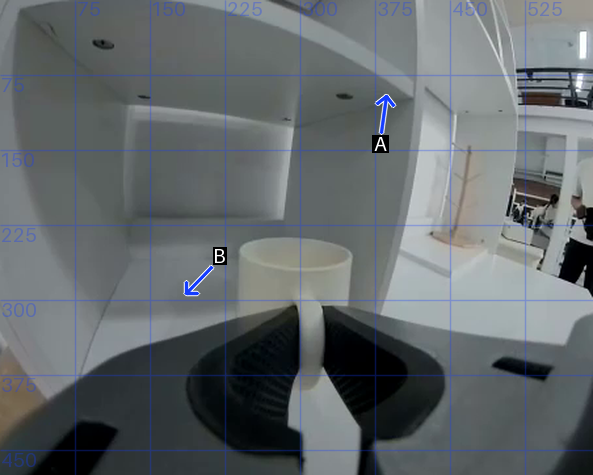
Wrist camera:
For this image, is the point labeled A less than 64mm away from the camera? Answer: Nope.
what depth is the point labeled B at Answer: 230mm.
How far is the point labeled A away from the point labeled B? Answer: 299mm.
